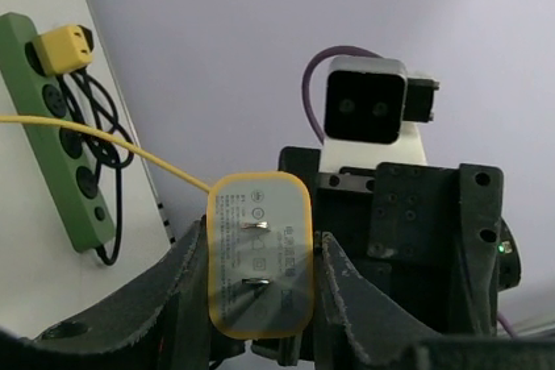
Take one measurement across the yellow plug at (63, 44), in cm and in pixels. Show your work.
Actual span ≈ 4.3 cm
Opposite edges: (58, 28), (73, 70)
Apparent span = sqrt((73 - 58)^2 + (70 - 28)^2) = 45 px
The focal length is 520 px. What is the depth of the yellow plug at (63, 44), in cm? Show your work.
Distance from the camera = focal length * actual span / apparent span = 520 * 4.3 / 45 = 49.7 cm
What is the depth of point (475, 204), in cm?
23.3
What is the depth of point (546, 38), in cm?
79.1
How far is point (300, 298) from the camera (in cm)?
9.2
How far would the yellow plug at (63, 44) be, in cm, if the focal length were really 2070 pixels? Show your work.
Distance from the camera = focal length * actual span / apparent span = 2070 * 4.3 / 45 = 197.8 cm
